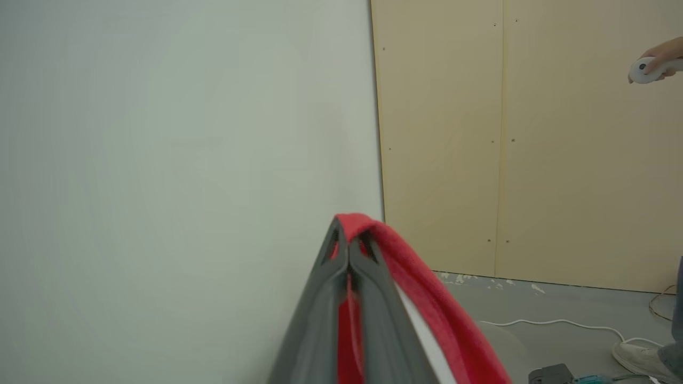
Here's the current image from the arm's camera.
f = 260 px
For the surface at (x=546, y=80) and the surface at (x=425, y=191), which is farther from the camera?
Answer:
the surface at (x=425, y=191)
At what distance from the camera does the surface at (x=523, y=258) appear? [mm]
Answer:
761 mm
How far does the surface at (x=548, y=239) lie from the point of view of this shot? [mm]
Answer:
724 mm
Any idea how far the surface at (x=533, y=197) is from the surface at (x=425, y=191)? [mm]
Answer:
293 mm
Report the depth value at the surface at (x=533, y=197). [mm]
Answer:
711 mm
Measure the surface at (x=548, y=239) to the surface at (x=523, y=258), straight line. [mm]
Answer:
86 mm
Estimate the camera's range to the surface at (x=396, y=178). [mm]
Answer:
860 mm
Roughly how far is the surface at (x=546, y=80) from the surface at (x=599, y=175) in the actual scene? [mm]
Answer:
276 mm
